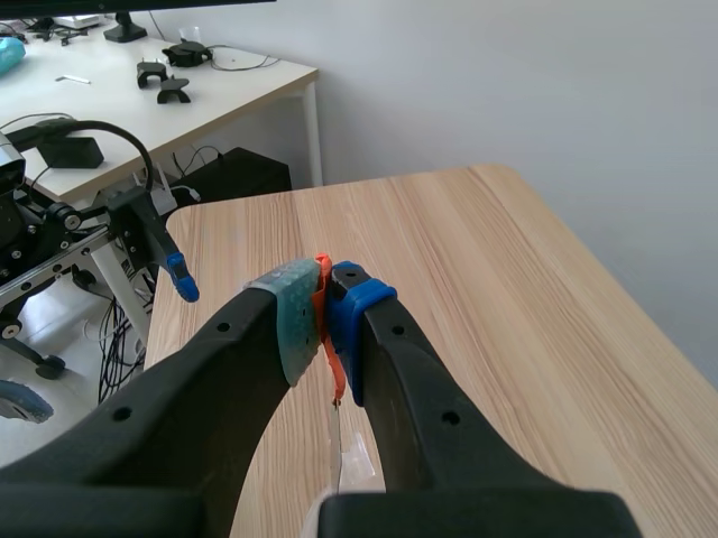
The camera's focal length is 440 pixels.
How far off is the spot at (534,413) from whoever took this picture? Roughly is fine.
0.45 m

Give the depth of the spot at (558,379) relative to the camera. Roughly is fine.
0.48 m

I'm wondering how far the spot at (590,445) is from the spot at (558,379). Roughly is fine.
0.08 m

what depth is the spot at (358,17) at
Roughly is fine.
1.00 m

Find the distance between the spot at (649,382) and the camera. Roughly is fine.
0.48 m

